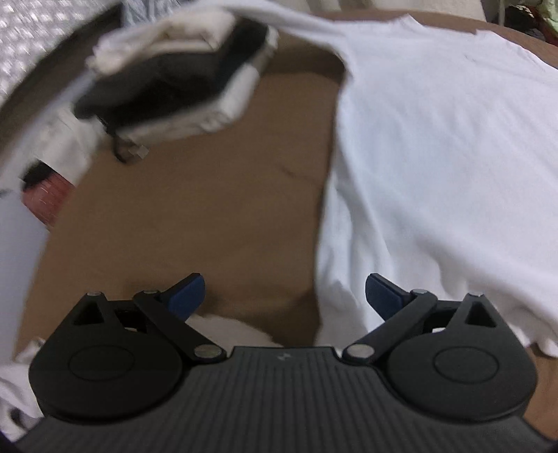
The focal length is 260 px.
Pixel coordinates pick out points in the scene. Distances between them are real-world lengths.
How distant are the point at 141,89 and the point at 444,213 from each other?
0.39m

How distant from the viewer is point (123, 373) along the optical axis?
0.05 m

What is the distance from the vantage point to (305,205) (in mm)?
252

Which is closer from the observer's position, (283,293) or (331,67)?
(283,293)

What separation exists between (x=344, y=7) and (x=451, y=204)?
0.86 metres

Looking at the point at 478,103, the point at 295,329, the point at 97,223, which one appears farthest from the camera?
the point at 97,223

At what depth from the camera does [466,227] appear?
7.36 inches

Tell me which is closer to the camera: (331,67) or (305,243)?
(305,243)

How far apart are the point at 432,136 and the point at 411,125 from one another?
29 millimetres

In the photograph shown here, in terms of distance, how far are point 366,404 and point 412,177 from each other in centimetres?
23.2

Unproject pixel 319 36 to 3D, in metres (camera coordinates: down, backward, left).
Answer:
(-0.273, -0.303, -0.057)

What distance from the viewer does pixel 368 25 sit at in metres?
0.40

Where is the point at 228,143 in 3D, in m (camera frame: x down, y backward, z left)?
(-0.109, -0.336, 0.071)

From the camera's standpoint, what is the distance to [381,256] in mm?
200

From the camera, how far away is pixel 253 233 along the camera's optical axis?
0.25 m

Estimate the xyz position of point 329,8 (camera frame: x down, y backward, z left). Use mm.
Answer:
(-776, -678, -175)

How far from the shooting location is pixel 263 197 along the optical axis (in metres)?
0.27

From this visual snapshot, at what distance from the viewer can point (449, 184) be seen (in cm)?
21.1

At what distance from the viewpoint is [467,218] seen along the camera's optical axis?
0.624ft

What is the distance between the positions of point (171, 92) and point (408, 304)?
352mm

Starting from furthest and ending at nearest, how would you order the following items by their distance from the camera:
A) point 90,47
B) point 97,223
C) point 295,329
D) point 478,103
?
point 90,47 → point 97,223 → point 478,103 → point 295,329

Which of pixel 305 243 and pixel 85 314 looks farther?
pixel 305 243

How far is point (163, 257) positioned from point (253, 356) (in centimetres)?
24.6
